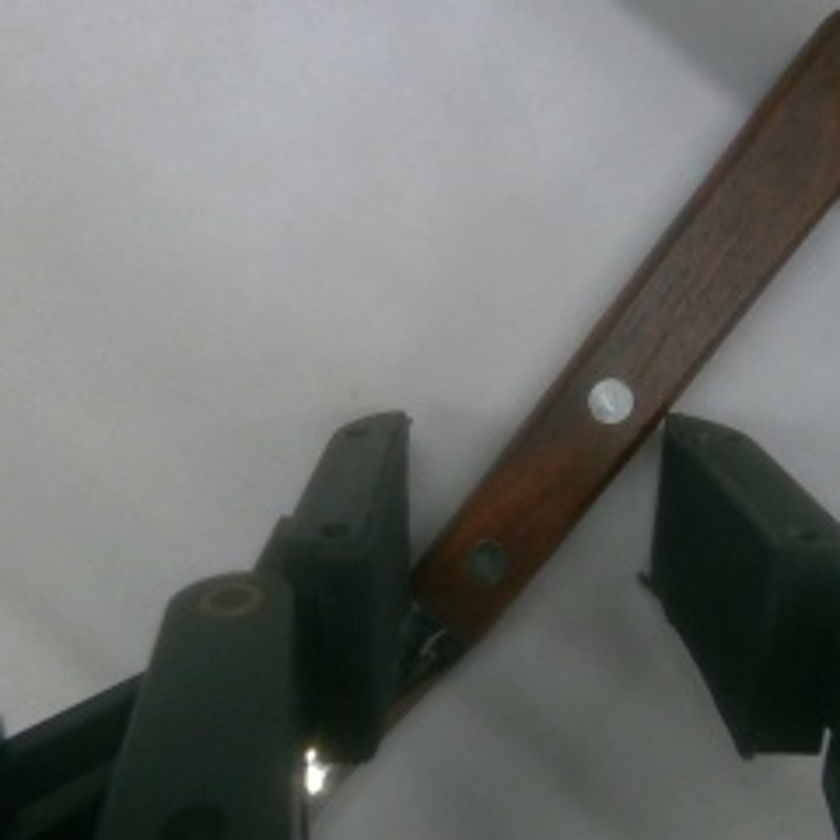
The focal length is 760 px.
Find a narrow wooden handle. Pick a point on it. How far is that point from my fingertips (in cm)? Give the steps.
Where the fingertips would meet: at (524, 464), depth ≈ 11.2 cm
Narrow wooden handle: at (838, 99), depth ≈ 9.8 cm
Forward = object depth − fingertip depth = 9.8 − 11.2 = -1.4 cm
Right of the fingertips ≈ 4.0 cm
Down from the fingertips ≈ -4.8 cm
Total distance = √(forward² + right² + down²) = √((-1.4)² + 4.0² + (-4.8)²) = 6.4 cm
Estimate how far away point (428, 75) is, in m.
0.110
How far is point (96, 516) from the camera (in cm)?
11.2
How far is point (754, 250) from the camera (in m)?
0.099
